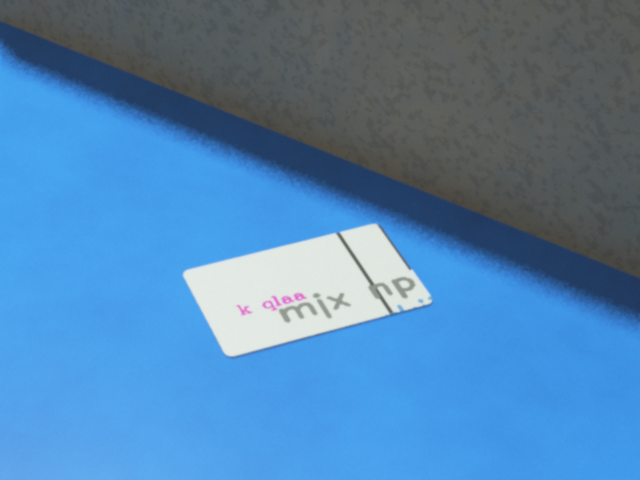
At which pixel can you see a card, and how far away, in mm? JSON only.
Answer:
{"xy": [305, 289], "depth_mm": 617}

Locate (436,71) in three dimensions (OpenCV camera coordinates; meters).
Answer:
(0.047, -0.068, 0.631)

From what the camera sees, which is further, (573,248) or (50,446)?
(573,248)

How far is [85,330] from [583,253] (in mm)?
202

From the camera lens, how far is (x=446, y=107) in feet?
2.092

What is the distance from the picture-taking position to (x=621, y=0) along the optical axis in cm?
56.3

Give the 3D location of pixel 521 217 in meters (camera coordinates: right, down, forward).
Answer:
(0.083, -0.009, 0.646)

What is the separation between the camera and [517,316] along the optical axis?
1.993ft

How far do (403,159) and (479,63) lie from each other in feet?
0.221

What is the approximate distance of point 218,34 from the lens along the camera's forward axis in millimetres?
691

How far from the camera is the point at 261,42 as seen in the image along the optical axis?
67.9cm

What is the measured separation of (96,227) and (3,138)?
7.9 cm

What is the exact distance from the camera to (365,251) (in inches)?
25.05

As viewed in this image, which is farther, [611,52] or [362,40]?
[362,40]

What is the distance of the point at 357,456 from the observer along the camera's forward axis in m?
0.549

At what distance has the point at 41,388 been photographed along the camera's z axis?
1.882 feet

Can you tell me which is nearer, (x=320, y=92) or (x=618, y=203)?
(x=618, y=203)

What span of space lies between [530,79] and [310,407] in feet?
0.504
